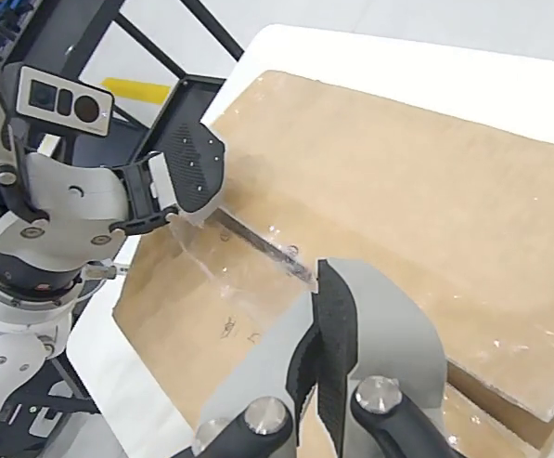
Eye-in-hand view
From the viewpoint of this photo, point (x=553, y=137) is 36.7 centimeters away.
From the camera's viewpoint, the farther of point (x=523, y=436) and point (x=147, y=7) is point (x=147, y=7).
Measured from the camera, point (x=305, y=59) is 62.1 centimeters away.
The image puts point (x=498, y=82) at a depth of 42.3 centimeters.
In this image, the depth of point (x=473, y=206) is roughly 21.2 centimeters.
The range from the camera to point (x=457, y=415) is 17.1 centimeters.
